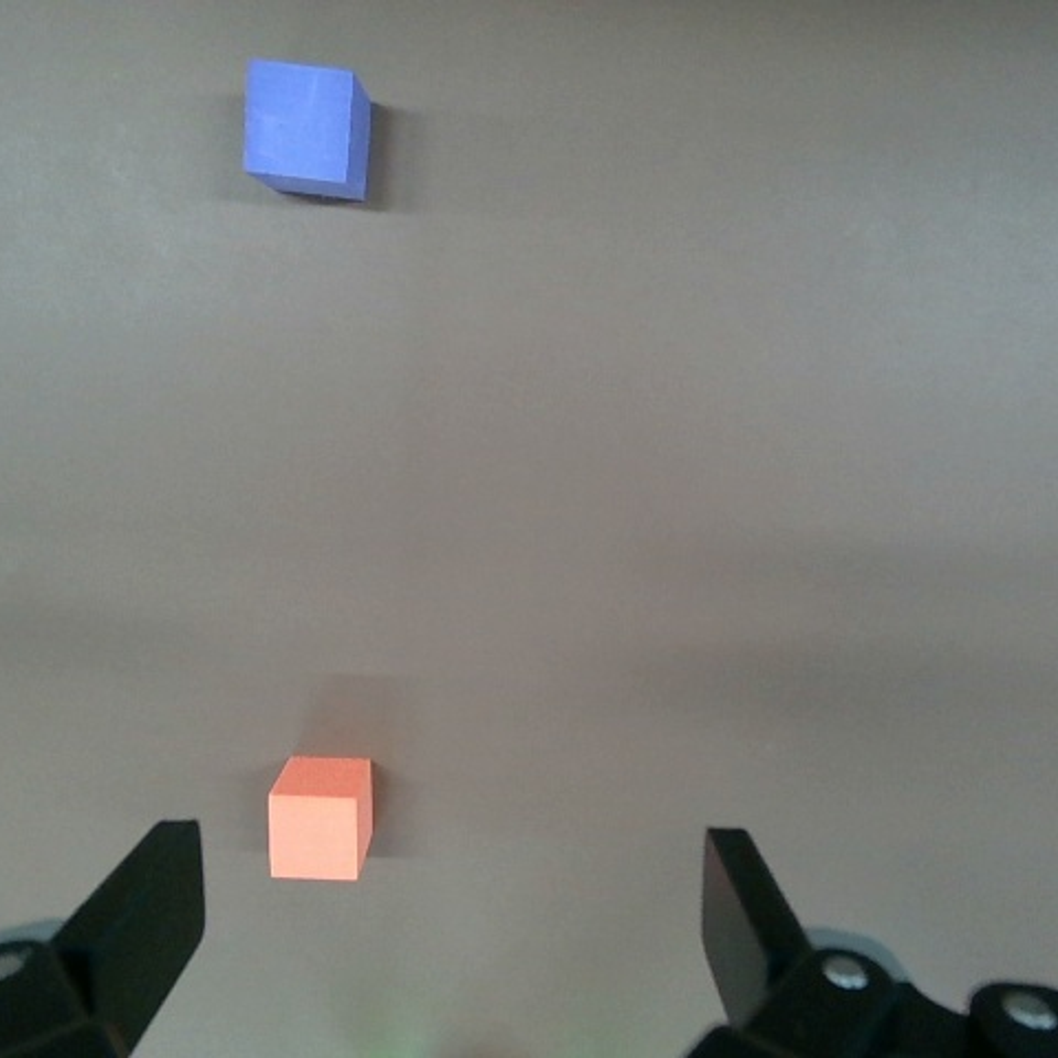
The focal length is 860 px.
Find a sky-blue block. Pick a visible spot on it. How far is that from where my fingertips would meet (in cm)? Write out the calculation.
Where the fingertips would meet: at (460, 843), depth ≈ 16.4 cm
Sky-blue block: at (307, 111), depth ≈ 48.0 cm
Ahead = object depth − fingertip depth = 48.0 − 16.4 = 31.6 cm
Right of the fingertips ≈ -10.8 cm
Down from the fingertips ≈ -29.8 cm
Total distance = √(ahead² + right² + down²) = √(31.6² + (-10.8)² + (-29.8)²) = 44.8 cm
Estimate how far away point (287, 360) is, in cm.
56.7
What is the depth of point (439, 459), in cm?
58.1
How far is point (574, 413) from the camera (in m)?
0.57
